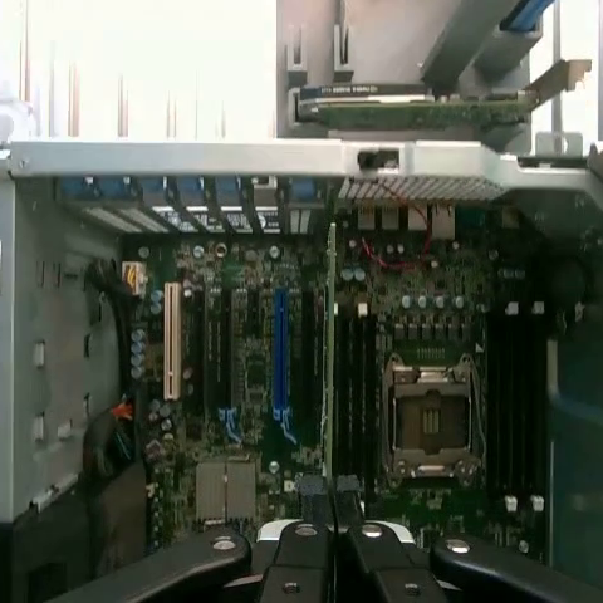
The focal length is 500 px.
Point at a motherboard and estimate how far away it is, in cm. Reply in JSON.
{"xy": [369, 348], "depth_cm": 38.0}
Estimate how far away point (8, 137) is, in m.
0.270
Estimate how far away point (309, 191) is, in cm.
27.0
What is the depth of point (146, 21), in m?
0.399
